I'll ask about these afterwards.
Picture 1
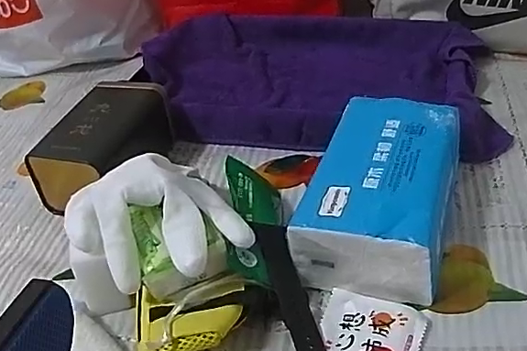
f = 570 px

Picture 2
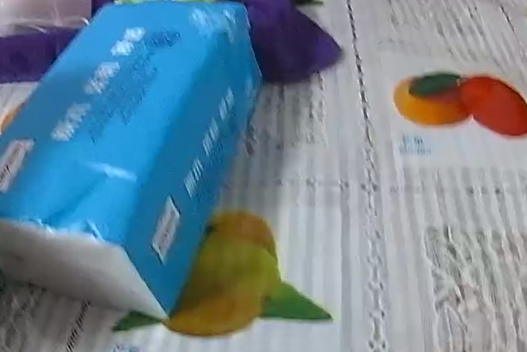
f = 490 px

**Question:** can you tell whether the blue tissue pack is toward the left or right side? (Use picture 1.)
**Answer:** Right.

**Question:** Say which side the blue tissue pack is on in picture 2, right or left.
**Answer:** Left.

